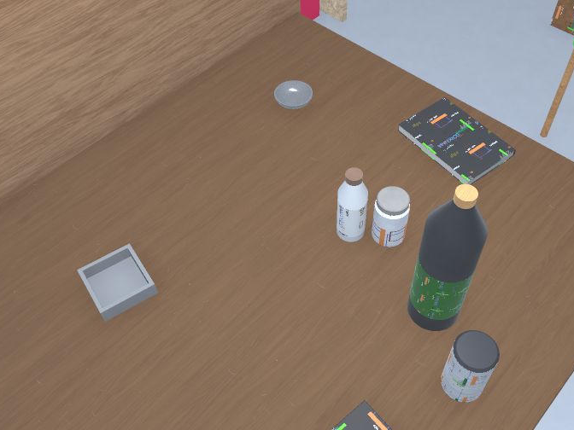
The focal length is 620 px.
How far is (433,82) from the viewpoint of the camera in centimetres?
267.9

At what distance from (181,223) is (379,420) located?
0.52m

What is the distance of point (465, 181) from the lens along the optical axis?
120.7 centimetres

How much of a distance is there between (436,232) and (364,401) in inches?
11.22

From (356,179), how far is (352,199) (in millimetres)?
41

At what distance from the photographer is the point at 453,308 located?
0.97 m

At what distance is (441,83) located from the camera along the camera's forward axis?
2673 mm

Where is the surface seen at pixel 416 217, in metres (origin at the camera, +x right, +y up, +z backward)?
(0.247, -0.004, -1.173)

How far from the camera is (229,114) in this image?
136.6 cm

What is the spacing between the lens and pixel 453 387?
925 millimetres

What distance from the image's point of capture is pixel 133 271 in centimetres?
112.3

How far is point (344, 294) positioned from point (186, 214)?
34.7cm

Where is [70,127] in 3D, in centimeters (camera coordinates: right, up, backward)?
(-43.1, 17.5, -126.0)

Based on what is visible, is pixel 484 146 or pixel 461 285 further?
pixel 484 146

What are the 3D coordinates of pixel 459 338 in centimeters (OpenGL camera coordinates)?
(24.9, -17.8, -88.5)

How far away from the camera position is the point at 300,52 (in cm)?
148.8

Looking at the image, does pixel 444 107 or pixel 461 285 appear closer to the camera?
pixel 461 285

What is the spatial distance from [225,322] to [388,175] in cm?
44.5

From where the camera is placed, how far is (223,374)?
1.00 m

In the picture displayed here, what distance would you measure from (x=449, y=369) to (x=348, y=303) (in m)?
0.22
